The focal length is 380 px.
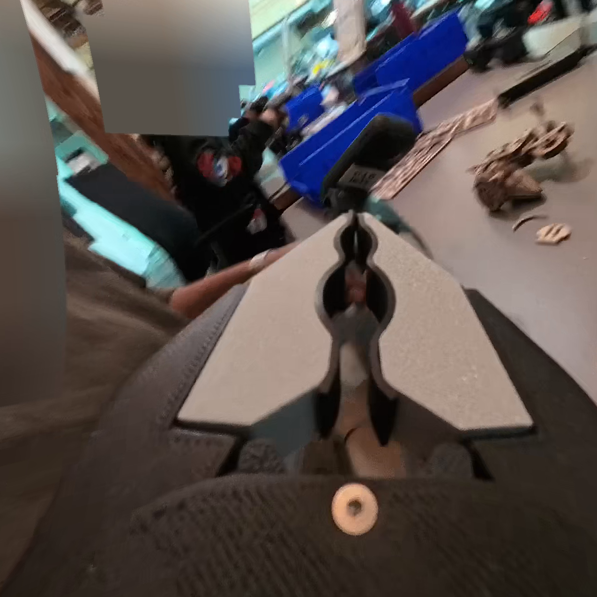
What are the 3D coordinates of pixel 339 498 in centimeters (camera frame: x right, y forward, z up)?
(0.6, 5.5, -2.6)

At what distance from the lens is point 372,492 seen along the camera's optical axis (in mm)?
55

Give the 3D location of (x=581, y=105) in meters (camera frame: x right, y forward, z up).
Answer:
(0.366, 0.408, 0.250)

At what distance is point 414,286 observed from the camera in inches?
3.63

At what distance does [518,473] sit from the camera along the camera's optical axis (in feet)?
0.19

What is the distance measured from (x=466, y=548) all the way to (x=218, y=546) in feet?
0.10

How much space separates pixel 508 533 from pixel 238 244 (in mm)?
1336

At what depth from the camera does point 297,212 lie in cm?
84.6

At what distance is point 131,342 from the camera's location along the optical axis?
324 mm

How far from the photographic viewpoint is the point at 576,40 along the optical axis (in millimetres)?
555

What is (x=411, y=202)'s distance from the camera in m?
0.52

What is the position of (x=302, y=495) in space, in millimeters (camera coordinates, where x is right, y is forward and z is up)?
(1, 56, -26)

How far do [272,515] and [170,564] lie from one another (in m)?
0.01

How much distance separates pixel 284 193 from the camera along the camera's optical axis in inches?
36.58

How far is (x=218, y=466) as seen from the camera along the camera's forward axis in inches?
2.56
